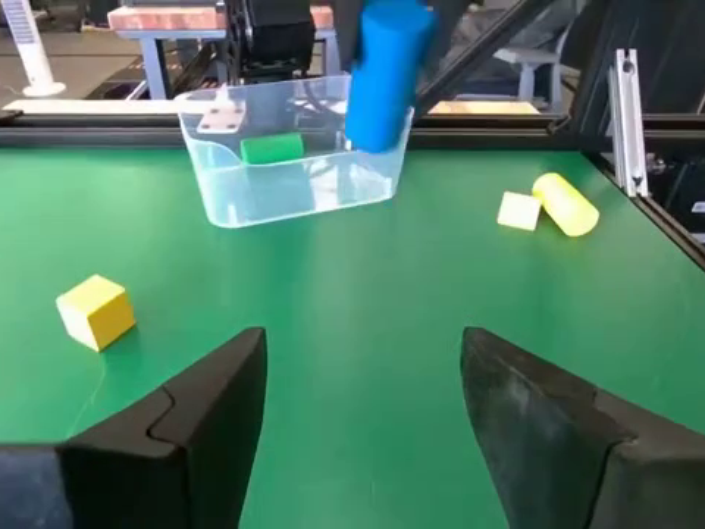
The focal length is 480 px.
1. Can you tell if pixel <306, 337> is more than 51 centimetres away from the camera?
no
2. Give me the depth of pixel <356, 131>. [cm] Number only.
22.3
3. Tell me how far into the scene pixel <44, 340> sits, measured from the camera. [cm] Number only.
28.8
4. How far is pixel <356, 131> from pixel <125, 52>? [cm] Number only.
477.8
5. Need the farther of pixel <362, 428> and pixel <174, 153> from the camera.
pixel <174, 153>
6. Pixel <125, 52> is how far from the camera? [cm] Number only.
413.6
